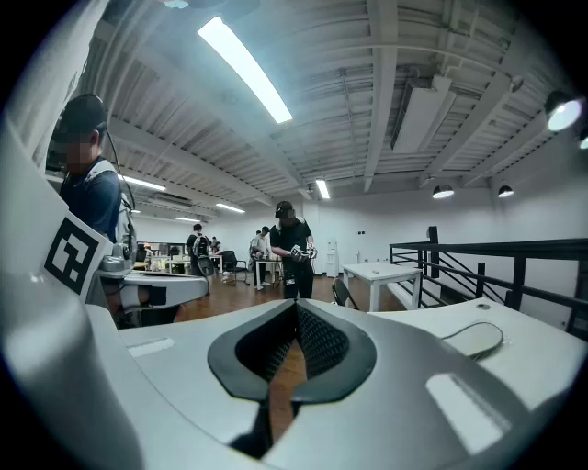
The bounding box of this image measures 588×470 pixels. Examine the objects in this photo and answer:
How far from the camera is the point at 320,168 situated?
11.183ft

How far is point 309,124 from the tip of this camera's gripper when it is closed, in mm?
2610

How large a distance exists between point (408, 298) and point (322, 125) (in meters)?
3.136

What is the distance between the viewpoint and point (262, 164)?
303.5 cm

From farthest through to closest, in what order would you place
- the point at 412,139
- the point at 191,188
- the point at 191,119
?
the point at 191,188 > the point at 412,139 > the point at 191,119

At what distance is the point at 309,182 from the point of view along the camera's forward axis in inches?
164.94

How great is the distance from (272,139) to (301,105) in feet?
2.902

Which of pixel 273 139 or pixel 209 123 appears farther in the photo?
pixel 273 139

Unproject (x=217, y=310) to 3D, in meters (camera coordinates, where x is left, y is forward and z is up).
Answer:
(1.352, 2.009, -1.369)

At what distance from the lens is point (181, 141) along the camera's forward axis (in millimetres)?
1832

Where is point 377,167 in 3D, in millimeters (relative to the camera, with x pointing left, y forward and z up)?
(-2189, 3226, 1723)

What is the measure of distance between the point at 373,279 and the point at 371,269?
359mm

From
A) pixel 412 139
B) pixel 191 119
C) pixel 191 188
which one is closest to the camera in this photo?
pixel 191 119

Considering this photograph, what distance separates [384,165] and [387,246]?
2373mm

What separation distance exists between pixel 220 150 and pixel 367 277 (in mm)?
3205

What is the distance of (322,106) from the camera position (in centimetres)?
159.5

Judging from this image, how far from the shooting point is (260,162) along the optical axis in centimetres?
291.6

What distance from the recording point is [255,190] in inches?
169.64

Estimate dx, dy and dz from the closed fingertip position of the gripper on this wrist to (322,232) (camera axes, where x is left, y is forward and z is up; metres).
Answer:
(-0.892, 4.511, 0.010)

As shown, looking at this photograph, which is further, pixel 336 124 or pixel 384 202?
pixel 384 202

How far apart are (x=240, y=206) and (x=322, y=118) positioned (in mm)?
4314

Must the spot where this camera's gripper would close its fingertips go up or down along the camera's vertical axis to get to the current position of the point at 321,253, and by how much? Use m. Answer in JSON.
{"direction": "down", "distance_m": 0.699}

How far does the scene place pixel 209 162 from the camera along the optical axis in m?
2.645

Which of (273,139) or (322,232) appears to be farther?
(322,232)

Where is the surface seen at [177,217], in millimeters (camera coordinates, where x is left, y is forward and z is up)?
(4405, 4244, 535)

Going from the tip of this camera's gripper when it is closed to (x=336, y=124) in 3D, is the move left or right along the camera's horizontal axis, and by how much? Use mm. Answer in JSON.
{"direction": "right", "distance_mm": 695}

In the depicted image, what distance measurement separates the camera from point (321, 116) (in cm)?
177.6
